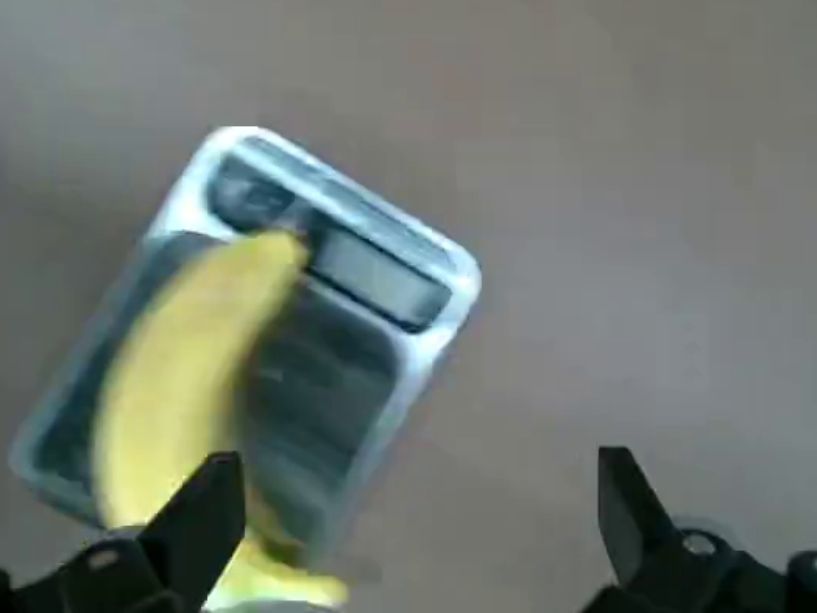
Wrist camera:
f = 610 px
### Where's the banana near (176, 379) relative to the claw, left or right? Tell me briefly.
left

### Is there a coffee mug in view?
No, there is no coffee mug in view.

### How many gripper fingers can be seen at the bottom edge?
Two gripper fingers can be seen.

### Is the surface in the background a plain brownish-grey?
Yes, it is.

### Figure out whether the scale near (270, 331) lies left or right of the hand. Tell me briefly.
Looks like left.

